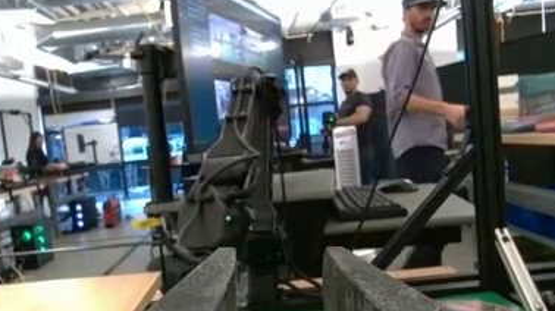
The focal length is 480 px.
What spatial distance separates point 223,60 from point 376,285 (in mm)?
1151

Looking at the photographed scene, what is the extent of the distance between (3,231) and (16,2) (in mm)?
2072

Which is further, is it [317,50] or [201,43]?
[317,50]

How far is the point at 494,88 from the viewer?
749mm

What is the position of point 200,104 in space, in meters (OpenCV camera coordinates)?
(-0.173, -0.111, 1.057)

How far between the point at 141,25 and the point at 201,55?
4.606m

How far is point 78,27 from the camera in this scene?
520.5 cm

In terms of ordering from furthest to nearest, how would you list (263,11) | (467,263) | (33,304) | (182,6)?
(263,11), (182,6), (467,263), (33,304)

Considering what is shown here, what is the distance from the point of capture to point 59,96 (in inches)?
211.06

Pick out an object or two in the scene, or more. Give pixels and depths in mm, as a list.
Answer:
- large monitor (225, 44): 1214 mm

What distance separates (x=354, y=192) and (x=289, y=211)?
0.344 metres

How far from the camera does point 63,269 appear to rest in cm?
399.7

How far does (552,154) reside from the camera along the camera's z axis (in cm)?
264.7

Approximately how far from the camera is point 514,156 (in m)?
2.858

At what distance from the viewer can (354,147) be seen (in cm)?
328.4

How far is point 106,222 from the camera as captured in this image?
525.8 cm

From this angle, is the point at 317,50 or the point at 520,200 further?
the point at 317,50

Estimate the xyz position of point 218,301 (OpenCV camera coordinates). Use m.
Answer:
(-0.010, 0.024, 0.075)
